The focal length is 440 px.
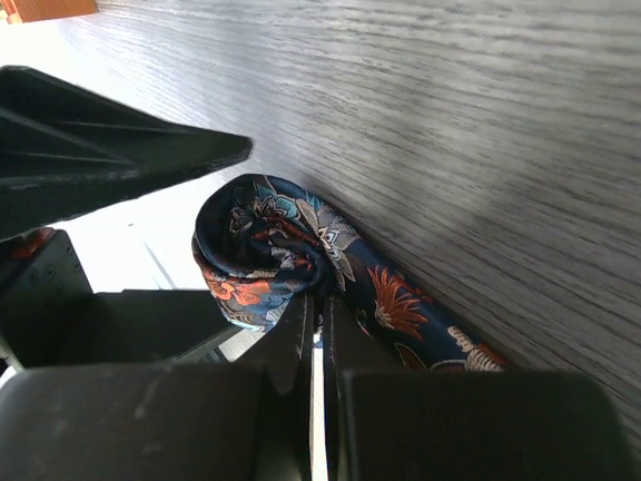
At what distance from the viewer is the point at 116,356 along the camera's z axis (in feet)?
0.567

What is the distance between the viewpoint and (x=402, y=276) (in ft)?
0.397

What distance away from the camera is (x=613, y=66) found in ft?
0.202

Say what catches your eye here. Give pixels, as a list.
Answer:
- floral tie (273, 241)

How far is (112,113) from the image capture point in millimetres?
147

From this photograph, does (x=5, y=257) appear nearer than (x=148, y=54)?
Yes

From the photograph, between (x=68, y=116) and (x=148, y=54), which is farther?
(x=148, y=54)

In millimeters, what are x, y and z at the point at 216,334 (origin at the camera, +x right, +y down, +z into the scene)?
(-43, 39, 179)

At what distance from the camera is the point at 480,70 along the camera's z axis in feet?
0.262

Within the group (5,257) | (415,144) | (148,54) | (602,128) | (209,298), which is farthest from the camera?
(148,54)

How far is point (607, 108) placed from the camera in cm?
6.4

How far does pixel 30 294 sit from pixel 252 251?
86mm

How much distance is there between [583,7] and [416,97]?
38mm

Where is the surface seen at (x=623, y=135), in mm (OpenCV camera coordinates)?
(45, -16, 64)

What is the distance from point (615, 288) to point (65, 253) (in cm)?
19.0

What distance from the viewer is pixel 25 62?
0.587 meters

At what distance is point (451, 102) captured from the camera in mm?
88
